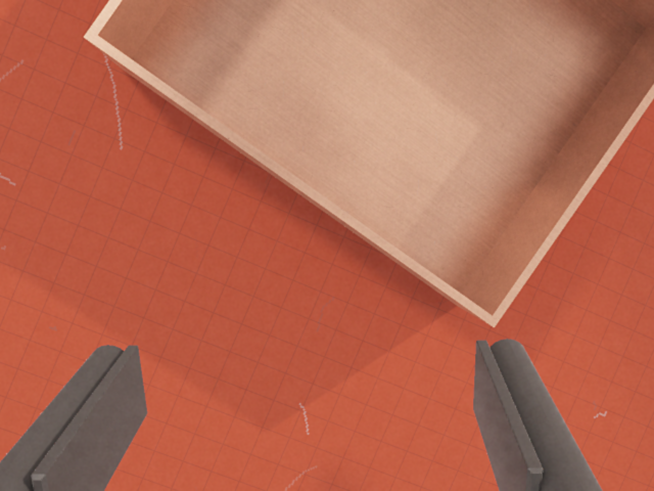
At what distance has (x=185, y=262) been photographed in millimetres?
204

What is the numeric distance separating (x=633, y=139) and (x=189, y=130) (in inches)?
5.91

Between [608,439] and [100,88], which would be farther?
[608,439]

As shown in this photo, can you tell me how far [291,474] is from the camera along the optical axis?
21.2cm

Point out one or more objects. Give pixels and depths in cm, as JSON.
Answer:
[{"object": "tray", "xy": [418, 112], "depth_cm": 20.3}]

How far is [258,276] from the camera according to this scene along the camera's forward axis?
0.677 ft

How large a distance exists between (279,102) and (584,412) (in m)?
0.150

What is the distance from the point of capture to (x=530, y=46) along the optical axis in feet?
0.672

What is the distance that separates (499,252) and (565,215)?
0.031 m

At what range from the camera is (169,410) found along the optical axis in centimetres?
20.7

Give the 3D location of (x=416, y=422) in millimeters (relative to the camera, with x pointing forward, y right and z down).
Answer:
(214, 31, 61)

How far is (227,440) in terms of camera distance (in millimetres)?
209

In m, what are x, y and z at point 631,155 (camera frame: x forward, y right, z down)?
(0.213, 0.105, -0.031)

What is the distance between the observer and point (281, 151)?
0.659ft

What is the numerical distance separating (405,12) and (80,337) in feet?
0.482

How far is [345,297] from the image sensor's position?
0.209 m
